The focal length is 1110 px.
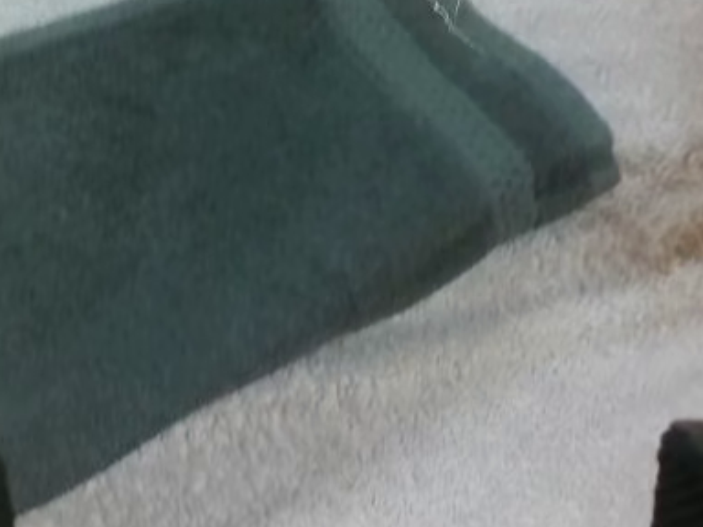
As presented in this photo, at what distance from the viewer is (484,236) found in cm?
42.2

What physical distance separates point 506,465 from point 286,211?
0.380ft

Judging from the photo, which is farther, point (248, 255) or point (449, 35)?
point (449, 35)

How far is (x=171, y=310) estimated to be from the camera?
35.4 cm

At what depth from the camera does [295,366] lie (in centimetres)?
36.8

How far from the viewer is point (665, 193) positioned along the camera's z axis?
47.8cm

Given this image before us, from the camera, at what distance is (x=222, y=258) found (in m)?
0.369

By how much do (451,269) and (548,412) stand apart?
6.1cm

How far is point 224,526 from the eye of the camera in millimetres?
336

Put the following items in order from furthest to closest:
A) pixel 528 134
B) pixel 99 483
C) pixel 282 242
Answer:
pixel 528 134 → pixel 282 242 → pixel 99 483

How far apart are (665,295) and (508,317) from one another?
3.09 inches

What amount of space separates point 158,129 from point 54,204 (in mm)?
48

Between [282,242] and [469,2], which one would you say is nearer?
[282,242]

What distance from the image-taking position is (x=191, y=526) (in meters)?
0.332

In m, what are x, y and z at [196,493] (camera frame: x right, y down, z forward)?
(-0.047, 0.069, 0.336)

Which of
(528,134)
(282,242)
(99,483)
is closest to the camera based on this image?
(99,483)

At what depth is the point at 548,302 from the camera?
0.427 m

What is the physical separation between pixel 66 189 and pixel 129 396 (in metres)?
0.071

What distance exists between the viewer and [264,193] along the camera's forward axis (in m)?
0.386

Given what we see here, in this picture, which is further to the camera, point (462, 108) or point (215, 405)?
point (462, 108)

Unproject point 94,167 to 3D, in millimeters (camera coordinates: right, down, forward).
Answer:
(-85, -32, 363)

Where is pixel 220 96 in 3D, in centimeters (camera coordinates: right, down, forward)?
(-4.7, -6.0, 39.5)

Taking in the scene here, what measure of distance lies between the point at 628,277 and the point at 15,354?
243mm
